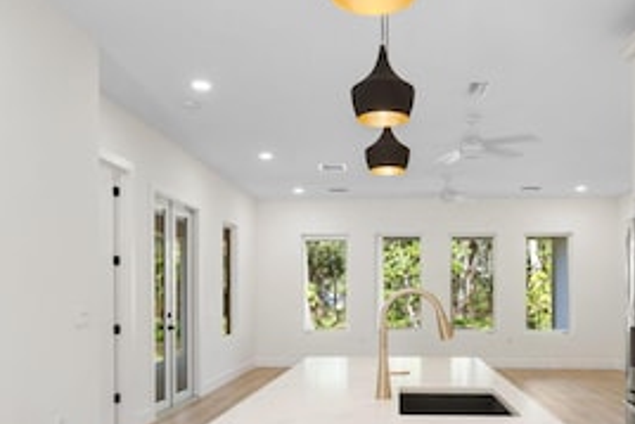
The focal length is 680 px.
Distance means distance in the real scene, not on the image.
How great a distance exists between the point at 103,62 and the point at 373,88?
111 inches

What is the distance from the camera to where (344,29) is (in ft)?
13.4

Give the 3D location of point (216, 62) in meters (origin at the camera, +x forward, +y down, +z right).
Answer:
(4.70, -0.98, -0.65)

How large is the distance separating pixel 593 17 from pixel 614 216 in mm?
7145

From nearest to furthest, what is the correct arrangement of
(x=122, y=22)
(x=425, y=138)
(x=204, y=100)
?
(x=122, y=22)
(x=204, y=100)
(x=425, y=138)

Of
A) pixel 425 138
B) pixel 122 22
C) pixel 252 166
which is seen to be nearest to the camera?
pixel 122 22

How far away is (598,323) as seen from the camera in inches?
397

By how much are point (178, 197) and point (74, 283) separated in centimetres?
328

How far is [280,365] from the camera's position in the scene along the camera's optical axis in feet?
34.9

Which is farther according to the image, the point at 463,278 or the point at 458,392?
the point at 463,278

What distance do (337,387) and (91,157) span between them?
257 centimetres

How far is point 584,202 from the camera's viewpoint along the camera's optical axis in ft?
33.8

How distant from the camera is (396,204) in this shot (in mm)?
10649

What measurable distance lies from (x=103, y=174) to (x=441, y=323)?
158 inches

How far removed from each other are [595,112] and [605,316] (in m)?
5.43

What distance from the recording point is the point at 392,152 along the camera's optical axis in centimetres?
340

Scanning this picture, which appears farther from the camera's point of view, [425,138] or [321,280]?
[321,280]

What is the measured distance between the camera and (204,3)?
3790mm

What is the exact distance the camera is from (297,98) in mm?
5474

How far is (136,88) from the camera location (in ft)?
17.7

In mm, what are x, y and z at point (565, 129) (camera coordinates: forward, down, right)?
(6256, -762, 2333)

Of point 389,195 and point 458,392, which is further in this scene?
point 389,195

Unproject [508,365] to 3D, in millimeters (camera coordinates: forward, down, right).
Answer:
(10269, 2432, 3017)
